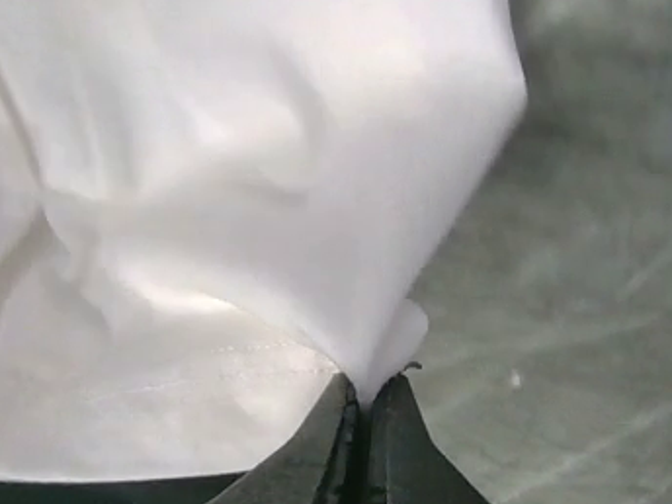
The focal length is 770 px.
In this picture, how far from the camera is the surface at [96, 327]?

Approx. 0.240 meters

Which one is farther, camera-wise: the surface at [192, 221] or the surface at [639, 45]?

The surface at [192, 221]

Tell me the distance from the viewpoint to the surface at [616, 358].

Approx. 0.245 meters

In this photo, does the surface at [254, 178] lie less than 0.4 meters from the point the shot was taken from? Yes or no?

Yes

Need depth of the surface at [667, 327] from the camera.

Approx. 0.233 meters

So how far away from us is the surface at [47, 172] in this picture?

Approx. 0.230 meters

For the log: distance between the surface at [47, 172] and the surface at [667, 327]?

Approx. 0.193 meters

